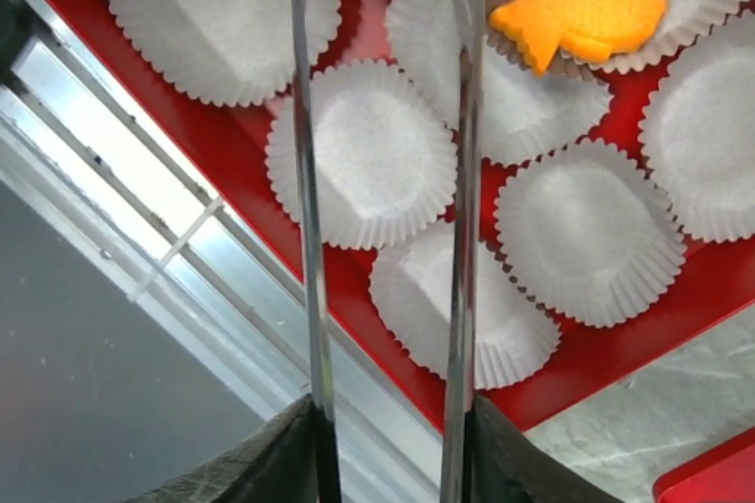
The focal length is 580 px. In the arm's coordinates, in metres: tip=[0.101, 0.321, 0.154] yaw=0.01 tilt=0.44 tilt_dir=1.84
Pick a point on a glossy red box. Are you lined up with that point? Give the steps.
Glossy red box: pixel (723, 277)
Going straight down, the gripper lands at: (440, 254)
Offset right in the image ≈ 0.117 m
Offset up in the image ≈ 0.002 m
Image right, in the arm's axes = (cos(yaw), sin(yaw)) = (cos(0.01), sin(0.01)) = (1.000, 0.010)
Image up, in the arm's axes = (-sin(yaw), cos(yaw)) = (-0.010, 1.000)
Move = offset right × image right + offset up × image up = 0.117 × (1.000, 0.010) + 0.002 × (-0.010, 1.000) = (0.117, 0.003) m
Target = tip + move = (0.101, 0.321) + (0.117, 0.003) = (0.218, 0.324) m
Length of the move = √(0.117² + 0.003²) = 0.117 m
Lined up (within 0.02 m)? 0.117 ≥ 0.02, so no
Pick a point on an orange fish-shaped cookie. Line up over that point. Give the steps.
Orange fish-shaped cookie: pixel (597, 24)
Going straight down, the gripper lands at: (440, 254)
Offset right in the image ≈ 0.057 m
Offset up in the image ≈ 0.093 m
Image right, in the arm's axes = (cos(yaw), sin(yaw)) = (cos(0.01), sin(0.01)) = (1.000, 0.010)
Image up, in the arm's axes = (-sin(yaw), cos(yaw)) = (-0.010, 1.000)
Move = offset right × image right + offset up × image up = 0.057 × (1.000, 0.010) + 0.093 × (-0.010, 1.000) = (0.056, 0.094) m
Target = tip + move = (0.101, 0.321) + (0.056, 0.094) = (0.157, 0.415) m
Length of the move = √(0.056² + 0.094²) = 0.109 m
Lined up before the move (within 0.02 m)? 0.109 ≥ 0.02, so no
